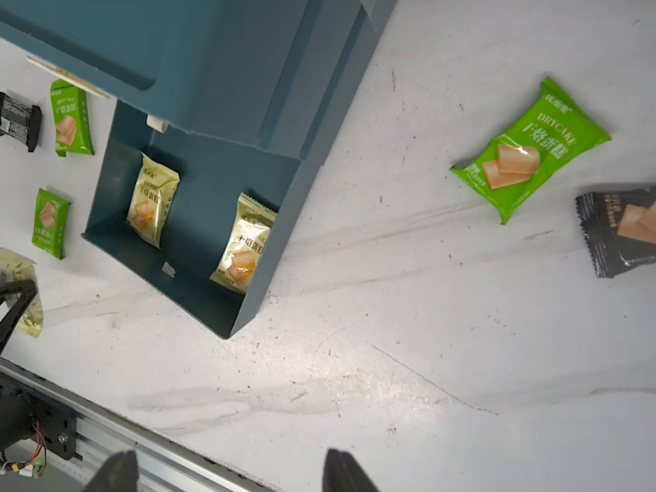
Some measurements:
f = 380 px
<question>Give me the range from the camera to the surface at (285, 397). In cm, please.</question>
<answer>37.2</answer>
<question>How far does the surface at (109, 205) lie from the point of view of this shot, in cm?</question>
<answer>36.4</answer>
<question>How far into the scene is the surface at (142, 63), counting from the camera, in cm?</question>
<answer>12.9</answer>
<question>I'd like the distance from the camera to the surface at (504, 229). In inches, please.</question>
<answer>12.6</answer>
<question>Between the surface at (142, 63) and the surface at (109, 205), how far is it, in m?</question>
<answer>0.286</answer>
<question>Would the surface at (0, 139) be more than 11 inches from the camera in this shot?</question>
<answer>Yes</answer>
